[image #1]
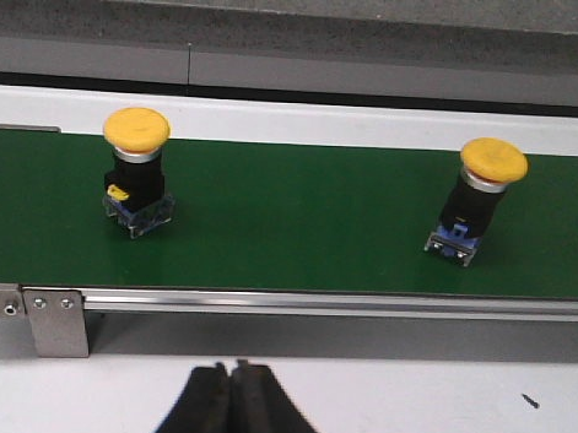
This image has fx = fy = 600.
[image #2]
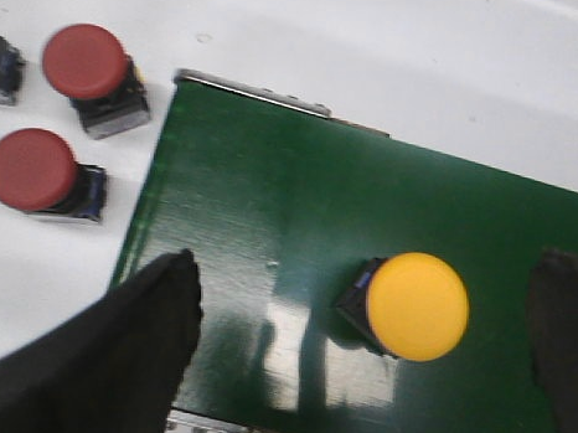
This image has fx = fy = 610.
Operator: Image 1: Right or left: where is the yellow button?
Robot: left
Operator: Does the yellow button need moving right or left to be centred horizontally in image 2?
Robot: left
